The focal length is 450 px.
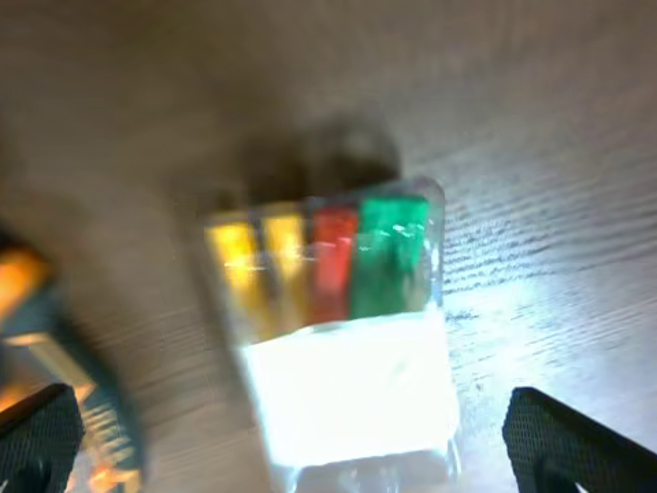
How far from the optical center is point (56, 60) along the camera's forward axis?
11.3 cm

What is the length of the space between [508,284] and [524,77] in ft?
0.236

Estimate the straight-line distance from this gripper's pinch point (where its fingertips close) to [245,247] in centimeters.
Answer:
6.0

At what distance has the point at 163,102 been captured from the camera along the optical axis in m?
0.123

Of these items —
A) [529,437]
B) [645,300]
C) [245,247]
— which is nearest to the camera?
[529,437]

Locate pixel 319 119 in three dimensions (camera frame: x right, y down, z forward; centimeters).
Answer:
(-0.3, -3.8, 13.3)

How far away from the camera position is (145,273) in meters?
0.143

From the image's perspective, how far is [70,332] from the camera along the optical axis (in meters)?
0.146

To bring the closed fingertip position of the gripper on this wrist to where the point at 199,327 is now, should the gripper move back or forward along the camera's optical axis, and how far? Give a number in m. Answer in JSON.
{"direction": "forward", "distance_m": 0.061}

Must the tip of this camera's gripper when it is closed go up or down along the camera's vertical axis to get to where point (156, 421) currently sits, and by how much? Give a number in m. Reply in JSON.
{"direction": "down", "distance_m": 0.035}

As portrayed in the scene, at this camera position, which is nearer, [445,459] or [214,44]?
[214,44]

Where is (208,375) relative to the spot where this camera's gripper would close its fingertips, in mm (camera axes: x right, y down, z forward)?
(-36, 15, 70)

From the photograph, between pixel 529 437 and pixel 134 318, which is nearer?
pixel 529 437

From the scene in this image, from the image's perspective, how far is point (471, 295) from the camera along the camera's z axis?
16.8 centimetres

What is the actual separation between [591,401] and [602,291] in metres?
0.057

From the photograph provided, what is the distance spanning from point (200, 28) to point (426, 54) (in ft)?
0.210

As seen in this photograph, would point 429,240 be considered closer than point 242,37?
No

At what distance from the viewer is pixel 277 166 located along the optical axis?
0.447 ft

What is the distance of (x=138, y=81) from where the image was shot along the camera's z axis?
119mm

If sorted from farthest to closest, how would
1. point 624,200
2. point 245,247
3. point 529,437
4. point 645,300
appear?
point 645,300 > point 624,200 > point 245,247 > point 529,437

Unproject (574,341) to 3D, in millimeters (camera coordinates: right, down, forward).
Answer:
(97, 38, 186)

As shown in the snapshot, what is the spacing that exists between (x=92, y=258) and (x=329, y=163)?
82 millimetres

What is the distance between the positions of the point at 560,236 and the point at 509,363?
5.6 centimetres

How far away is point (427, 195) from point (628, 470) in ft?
0.316

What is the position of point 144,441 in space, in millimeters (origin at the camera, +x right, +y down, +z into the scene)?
(-74, 78, 171)

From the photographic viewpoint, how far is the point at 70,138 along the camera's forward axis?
0.401 feet

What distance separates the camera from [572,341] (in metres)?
0.186
